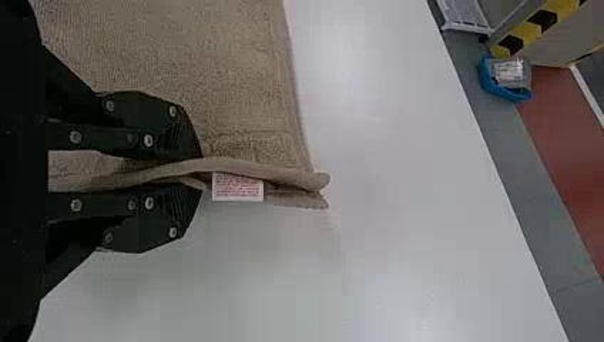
pixel (369,200) vs pixel (326,309), which is further away -> pixel (369,200)
depth from camera for pixel (564,16) -> 1.652 m
What's the z-distance of pixel (318,305) from the camera? -> 0.200 m
So how much further back is pixel (385,23) than pixel (334,136), then? -> 0.083 m
